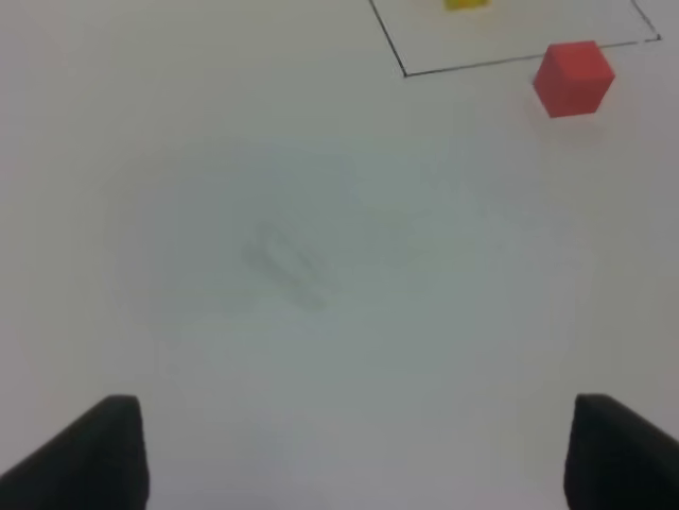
Prompt: depth of the red cube @ x=573, y=78
Roughly is fine. Don't use digits.
Response: Forty-four centimetres.

Prompt: depth of pixel x=59, y=120
Roughly is fine. Don't use digits.
Response: Forty-three centimetres.

Prompt: depth of pixel x=111, y=486
Roughly is fine. Don't use digits.
Response: Ten centimetres.

